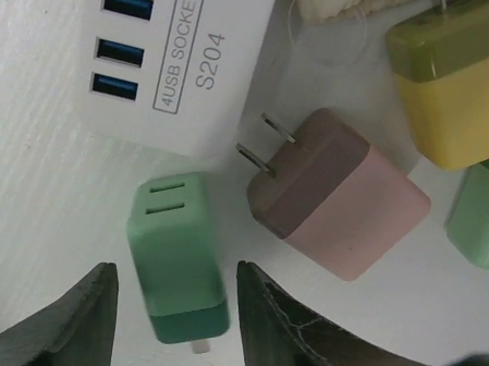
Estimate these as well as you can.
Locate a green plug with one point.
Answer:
x=173, y=242
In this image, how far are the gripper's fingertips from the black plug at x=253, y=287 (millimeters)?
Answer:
I can't spot any black plug.
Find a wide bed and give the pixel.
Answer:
I can't find the wide bed in this picture.
